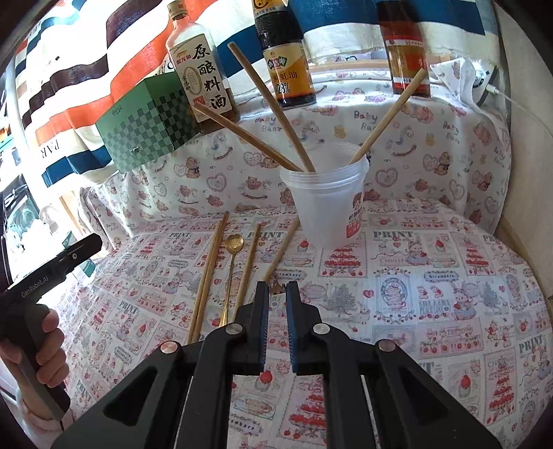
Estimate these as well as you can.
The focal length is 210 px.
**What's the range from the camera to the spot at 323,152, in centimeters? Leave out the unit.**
25.6

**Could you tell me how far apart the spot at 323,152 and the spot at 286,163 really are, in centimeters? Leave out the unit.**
7.7

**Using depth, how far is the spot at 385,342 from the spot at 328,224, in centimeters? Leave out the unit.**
17.0

